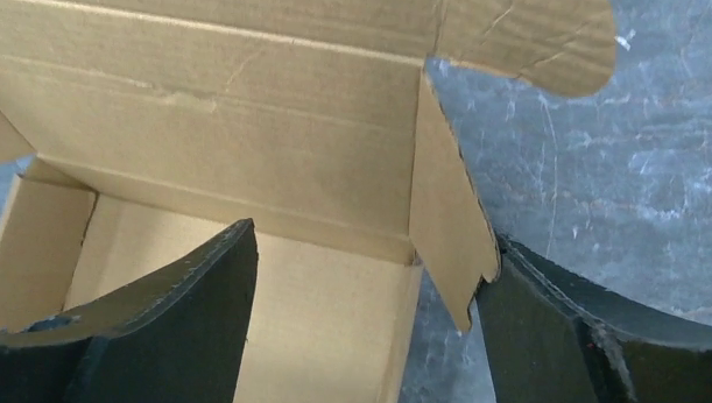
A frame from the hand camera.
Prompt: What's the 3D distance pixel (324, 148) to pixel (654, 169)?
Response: about 7.2 in

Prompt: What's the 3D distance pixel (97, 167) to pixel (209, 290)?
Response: about 6.5 in

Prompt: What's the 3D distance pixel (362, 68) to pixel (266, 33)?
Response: about 1.0 in

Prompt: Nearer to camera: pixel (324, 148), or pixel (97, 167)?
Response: pixel (324, 148)

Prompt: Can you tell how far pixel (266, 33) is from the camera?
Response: about 4.8 in

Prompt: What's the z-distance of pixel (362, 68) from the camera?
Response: about 4.9 in

